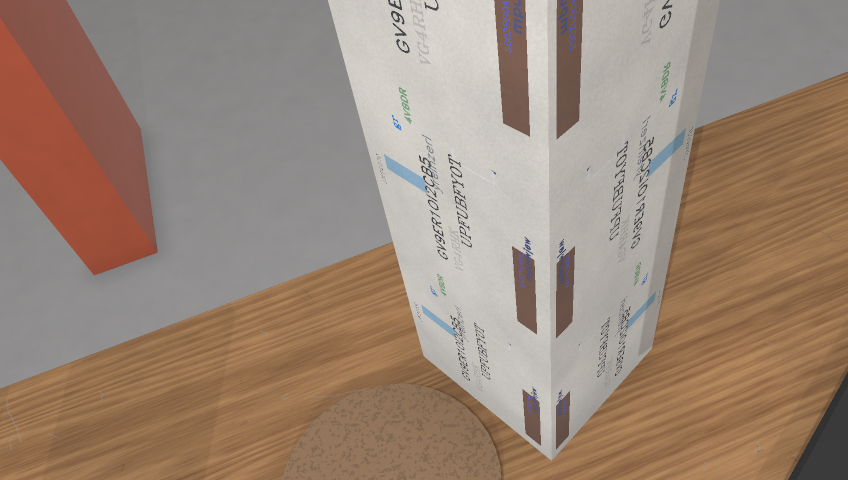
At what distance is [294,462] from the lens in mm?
280

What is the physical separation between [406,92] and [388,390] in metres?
0.16

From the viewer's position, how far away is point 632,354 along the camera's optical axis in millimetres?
277

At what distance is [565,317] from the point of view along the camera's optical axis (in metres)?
0.20

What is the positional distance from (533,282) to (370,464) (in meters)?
0.12

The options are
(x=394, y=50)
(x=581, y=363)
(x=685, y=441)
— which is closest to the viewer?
(x=394, y=50)

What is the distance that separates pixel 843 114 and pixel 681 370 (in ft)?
0.61

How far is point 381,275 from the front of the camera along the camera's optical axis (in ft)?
1.12

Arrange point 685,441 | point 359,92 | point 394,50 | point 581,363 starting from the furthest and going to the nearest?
1. point 685,441
2. point 581,363
3. point 359,92
4. point 394,50

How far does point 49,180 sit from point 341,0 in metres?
1.24

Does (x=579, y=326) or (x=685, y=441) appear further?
(x=685, y=441)

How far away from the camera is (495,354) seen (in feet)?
0.80

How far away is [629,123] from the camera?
0.559ft

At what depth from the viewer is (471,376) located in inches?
10.89

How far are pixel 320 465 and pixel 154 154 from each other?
1.53 meters

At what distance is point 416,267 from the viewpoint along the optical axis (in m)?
0.25

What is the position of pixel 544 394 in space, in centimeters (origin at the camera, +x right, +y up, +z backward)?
(4.0, -5.2, -23.3)

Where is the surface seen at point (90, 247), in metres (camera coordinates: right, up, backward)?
(-0.653, -0.015, -1.362)

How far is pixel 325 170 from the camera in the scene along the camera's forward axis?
1.53 meters

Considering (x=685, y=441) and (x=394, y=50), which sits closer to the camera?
(x=394, y=50)

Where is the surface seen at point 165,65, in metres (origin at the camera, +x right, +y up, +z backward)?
(-0.708, 0.478, -1.903)

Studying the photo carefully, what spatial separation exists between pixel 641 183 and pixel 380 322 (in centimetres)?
16.1

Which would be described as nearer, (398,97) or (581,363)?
(398,97)
